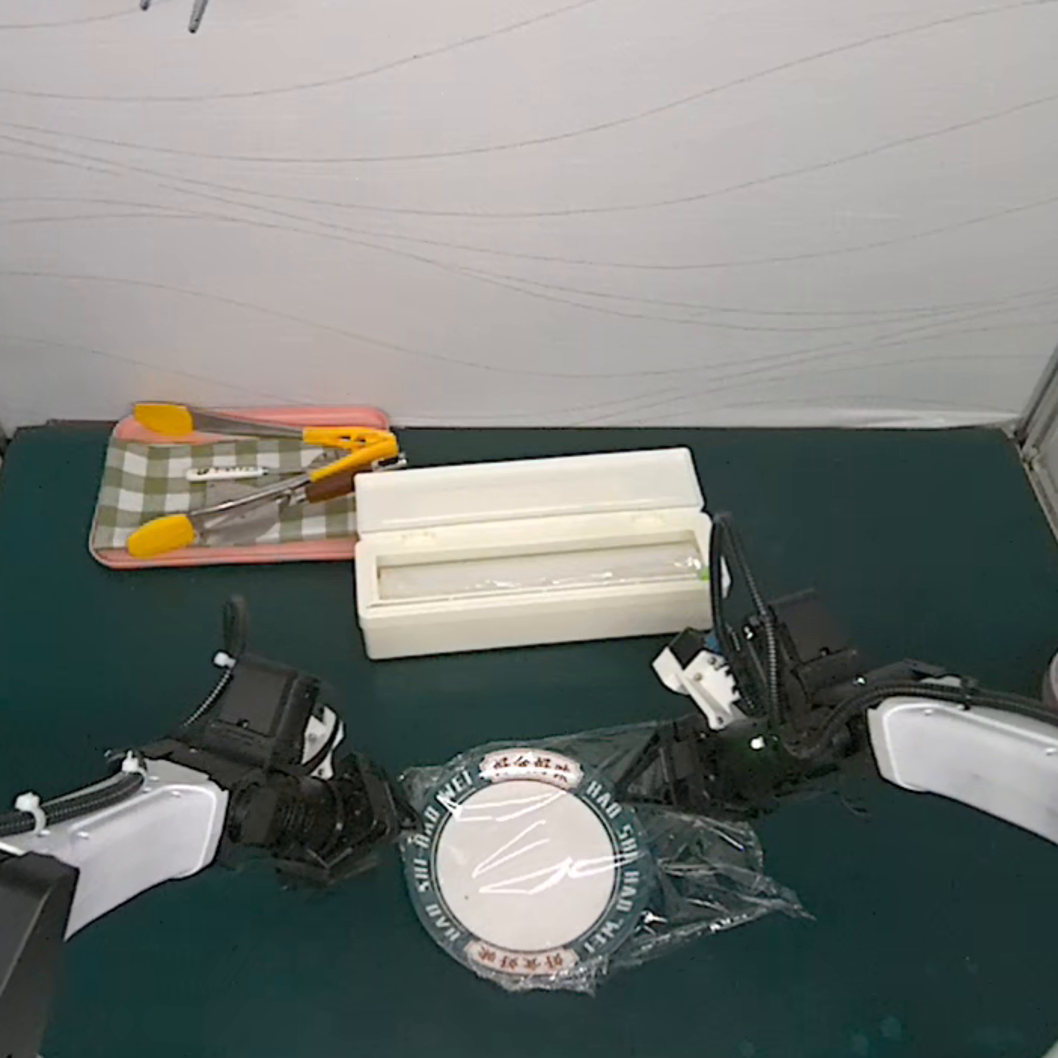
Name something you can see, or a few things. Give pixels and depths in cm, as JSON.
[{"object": "yellow handled tongs", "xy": [332, 460], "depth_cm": 116.4}, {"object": "pink tray checkered cloth", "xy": [232, 490], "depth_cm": 116.3}]
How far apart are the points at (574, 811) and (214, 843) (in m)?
0.366
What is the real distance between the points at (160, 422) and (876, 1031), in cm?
91.1
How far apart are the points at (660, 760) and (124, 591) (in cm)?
56.1
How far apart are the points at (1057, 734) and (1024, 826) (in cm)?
5.1
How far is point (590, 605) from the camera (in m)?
1.006
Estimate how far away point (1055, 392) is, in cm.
121.0
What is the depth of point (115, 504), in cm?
114.6
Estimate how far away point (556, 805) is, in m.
0.934
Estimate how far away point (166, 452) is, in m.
1.195
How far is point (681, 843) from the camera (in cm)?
92.4
